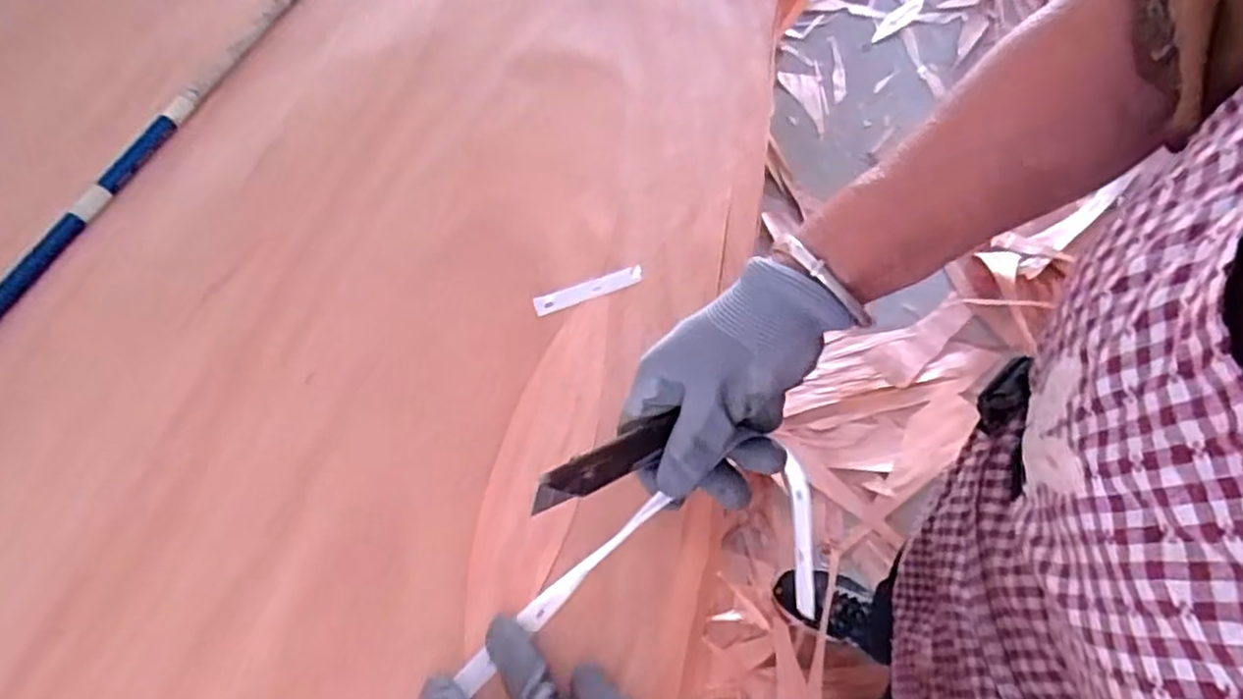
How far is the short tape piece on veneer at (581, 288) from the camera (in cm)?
46.9
